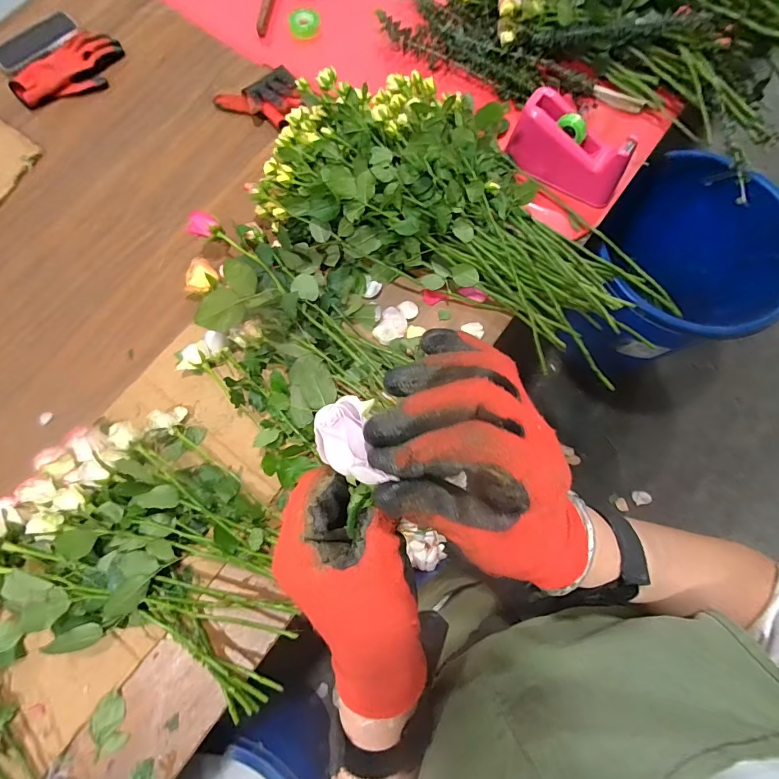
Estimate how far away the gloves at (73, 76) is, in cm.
82.6
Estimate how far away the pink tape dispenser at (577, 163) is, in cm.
73.0
